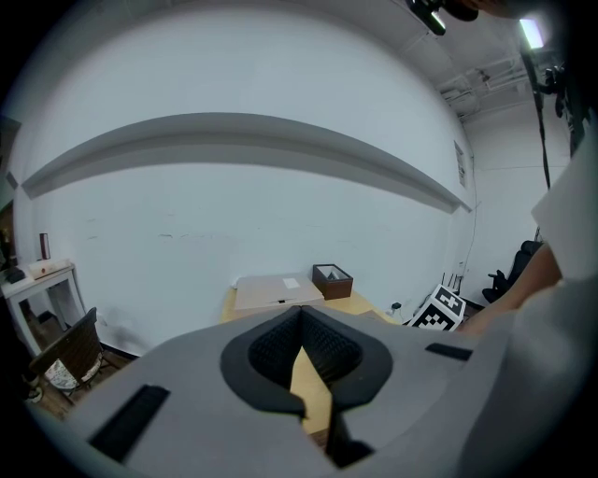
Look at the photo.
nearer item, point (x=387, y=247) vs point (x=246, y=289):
point (x=246, y=289)
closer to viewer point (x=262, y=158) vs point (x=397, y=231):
point (x=262, y=158)
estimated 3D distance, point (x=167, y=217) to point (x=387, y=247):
1287 mm
